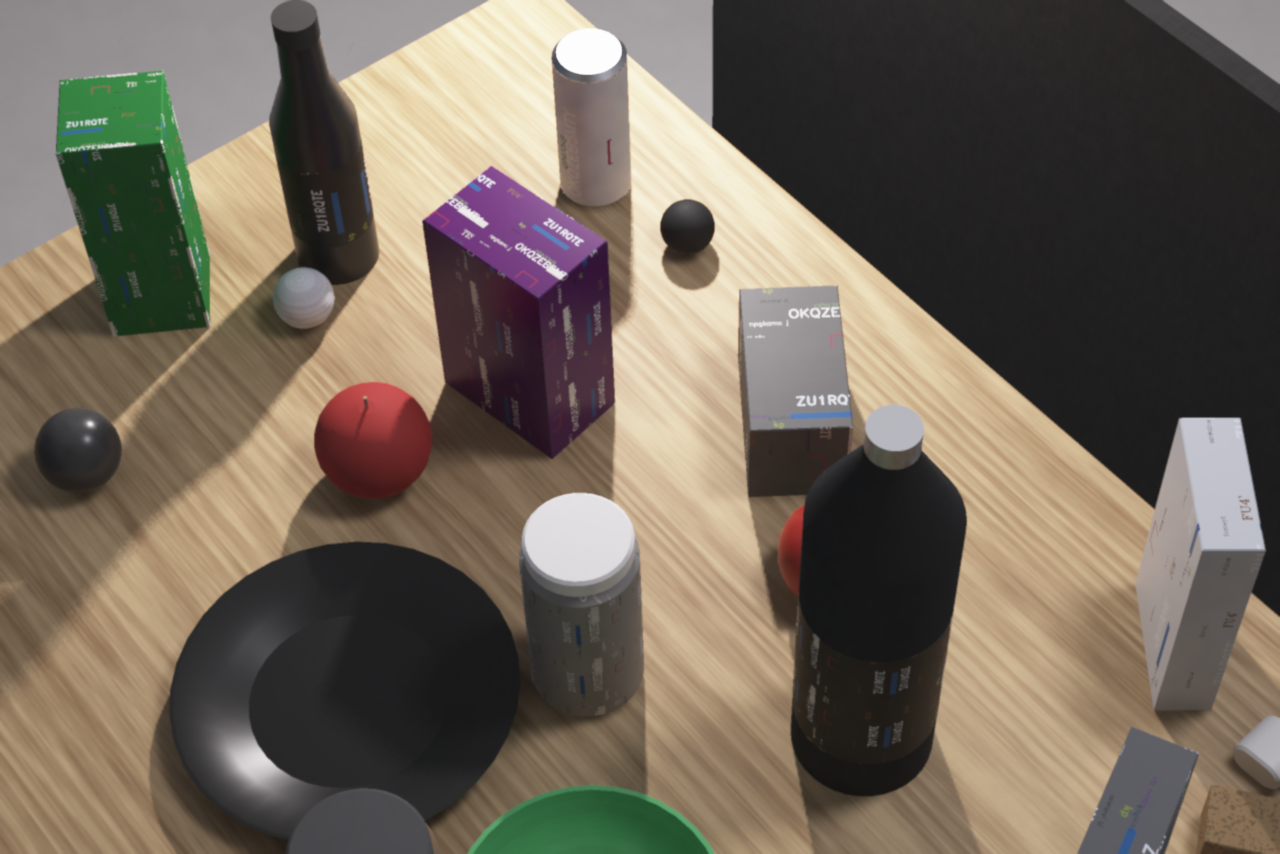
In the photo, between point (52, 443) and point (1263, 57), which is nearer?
point (52, 443)

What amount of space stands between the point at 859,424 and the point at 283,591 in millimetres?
403

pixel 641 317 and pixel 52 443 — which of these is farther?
pixel 641 317

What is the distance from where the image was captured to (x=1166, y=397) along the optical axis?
1.811 meters

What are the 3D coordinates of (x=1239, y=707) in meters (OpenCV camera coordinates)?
(0.372, 0.174, 1.442)

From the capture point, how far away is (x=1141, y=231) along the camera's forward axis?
1.724 meters

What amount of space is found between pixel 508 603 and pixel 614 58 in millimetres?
392

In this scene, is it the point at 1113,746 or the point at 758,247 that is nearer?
the point at 1113,746

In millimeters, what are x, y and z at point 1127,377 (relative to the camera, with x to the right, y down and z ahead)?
(386, -39, 1840)

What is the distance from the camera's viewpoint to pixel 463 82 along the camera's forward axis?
5.878 ft

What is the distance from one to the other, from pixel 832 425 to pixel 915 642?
0.804 feet

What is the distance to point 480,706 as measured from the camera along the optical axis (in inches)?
56.68

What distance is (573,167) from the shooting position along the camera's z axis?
5.503 feet

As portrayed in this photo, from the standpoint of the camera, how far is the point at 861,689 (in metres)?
1.312

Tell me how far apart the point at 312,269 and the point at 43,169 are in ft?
3.819

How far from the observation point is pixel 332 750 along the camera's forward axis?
1432 millimetres

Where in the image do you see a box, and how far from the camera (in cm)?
(522, 310), 146.1 cm

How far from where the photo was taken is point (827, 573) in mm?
1242
